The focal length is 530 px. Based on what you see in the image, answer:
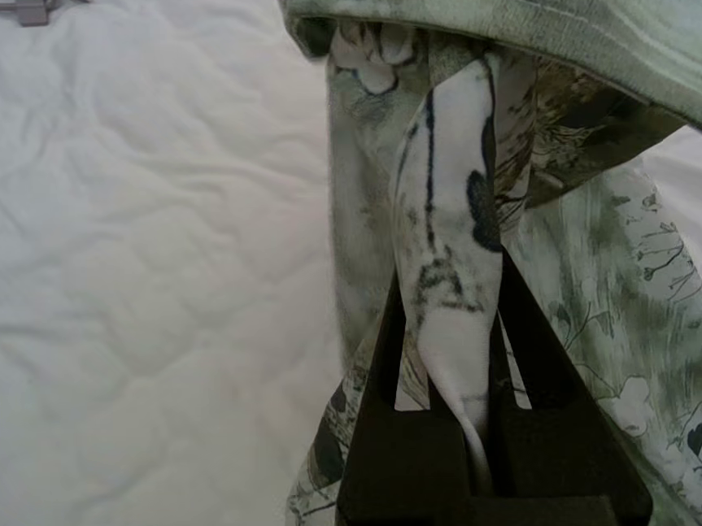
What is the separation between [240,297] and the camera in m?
0.463

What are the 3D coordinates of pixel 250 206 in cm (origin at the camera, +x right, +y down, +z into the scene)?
(-9.4, -5.2, 50.9)

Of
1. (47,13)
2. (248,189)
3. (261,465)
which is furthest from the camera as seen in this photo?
(47,13)

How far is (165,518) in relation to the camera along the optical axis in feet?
1.278

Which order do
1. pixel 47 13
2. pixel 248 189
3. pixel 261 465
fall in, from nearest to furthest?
pixel 261 465 < pixel 248 189 < pixel 47 13

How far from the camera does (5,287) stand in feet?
1.611

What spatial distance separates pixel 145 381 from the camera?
43.8 cm

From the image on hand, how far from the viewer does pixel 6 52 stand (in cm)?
64.1

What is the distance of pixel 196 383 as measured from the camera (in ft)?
1.421

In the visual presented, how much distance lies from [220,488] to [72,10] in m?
0.582

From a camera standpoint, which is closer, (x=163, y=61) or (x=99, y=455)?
(x=99, y=455)

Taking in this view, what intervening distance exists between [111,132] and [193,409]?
310mm

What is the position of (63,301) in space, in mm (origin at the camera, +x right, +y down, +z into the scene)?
(-245, 34, 479)

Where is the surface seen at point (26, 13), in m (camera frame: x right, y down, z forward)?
(-0.378, -0.293, 0.668)

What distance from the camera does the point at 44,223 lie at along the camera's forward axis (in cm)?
52.1

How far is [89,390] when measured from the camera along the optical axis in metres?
0.439

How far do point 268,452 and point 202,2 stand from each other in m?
0.528

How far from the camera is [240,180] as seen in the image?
52.5 cm

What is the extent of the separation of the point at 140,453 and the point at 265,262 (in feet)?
0.586

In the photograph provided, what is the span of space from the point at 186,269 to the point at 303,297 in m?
0.110

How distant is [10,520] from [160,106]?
39.5cm

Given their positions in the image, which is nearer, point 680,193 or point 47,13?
point 680,193
